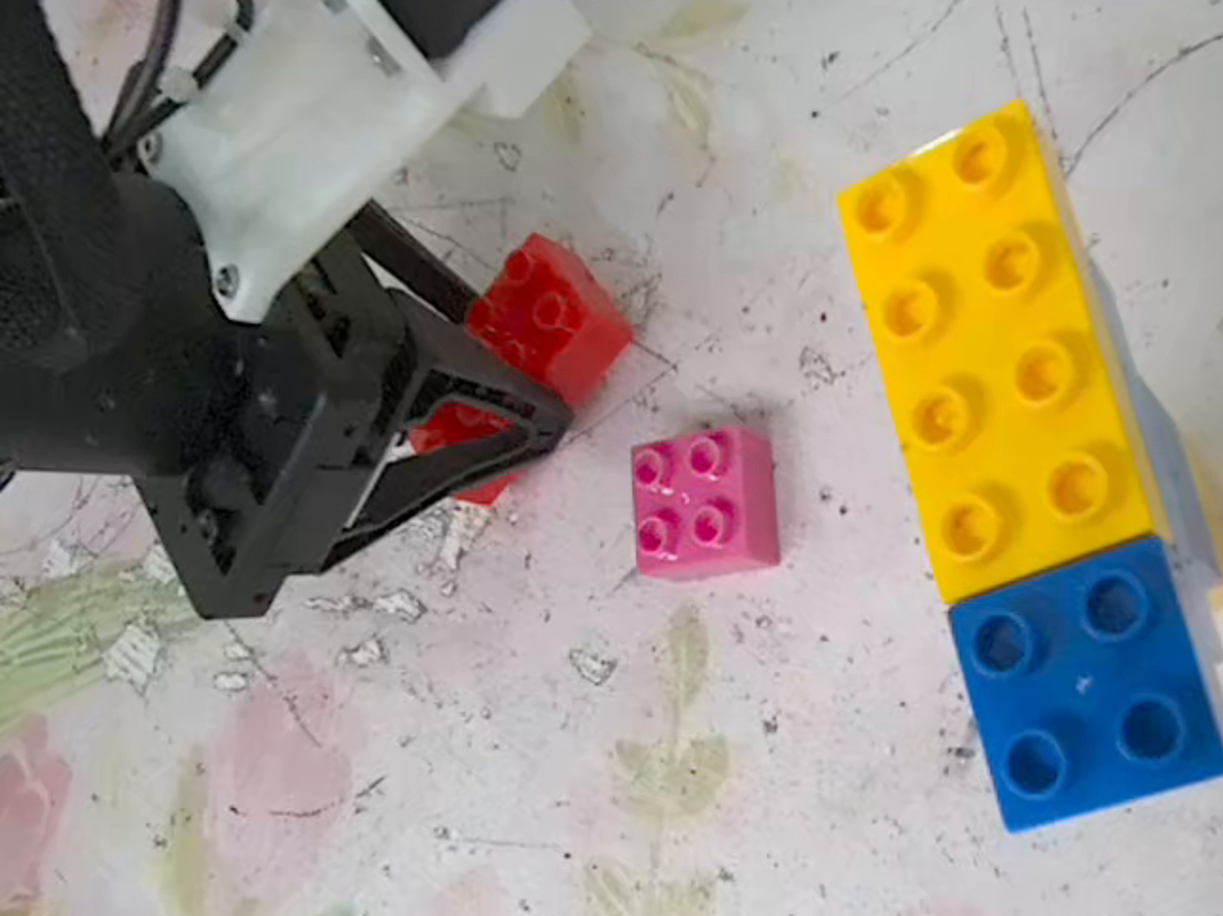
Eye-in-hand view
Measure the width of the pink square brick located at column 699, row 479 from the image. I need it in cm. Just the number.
3.6
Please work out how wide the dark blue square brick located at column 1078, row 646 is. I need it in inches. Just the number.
1.2
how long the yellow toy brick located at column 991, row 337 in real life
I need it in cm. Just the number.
6.2
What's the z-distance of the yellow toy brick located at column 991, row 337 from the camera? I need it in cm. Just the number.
18.5
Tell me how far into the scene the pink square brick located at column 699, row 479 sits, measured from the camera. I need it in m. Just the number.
0.313
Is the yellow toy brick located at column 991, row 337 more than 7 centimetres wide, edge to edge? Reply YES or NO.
NO
